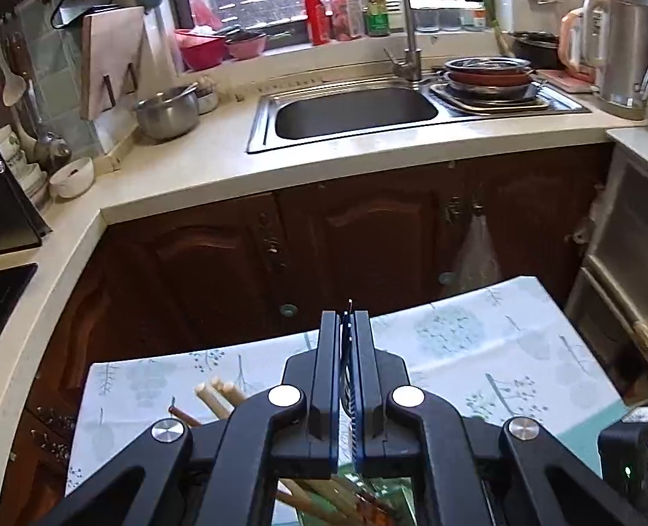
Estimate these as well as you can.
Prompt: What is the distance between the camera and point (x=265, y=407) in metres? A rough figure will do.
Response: 0.08 m

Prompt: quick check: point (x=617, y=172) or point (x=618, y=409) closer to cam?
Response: point (x=618, y=409)

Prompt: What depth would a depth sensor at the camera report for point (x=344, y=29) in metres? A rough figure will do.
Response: 0.91 m

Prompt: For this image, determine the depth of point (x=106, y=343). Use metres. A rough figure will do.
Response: 0.57 m

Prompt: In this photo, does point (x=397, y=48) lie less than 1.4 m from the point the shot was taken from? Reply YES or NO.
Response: YES

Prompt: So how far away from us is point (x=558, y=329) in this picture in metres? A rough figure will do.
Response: 0.38 m

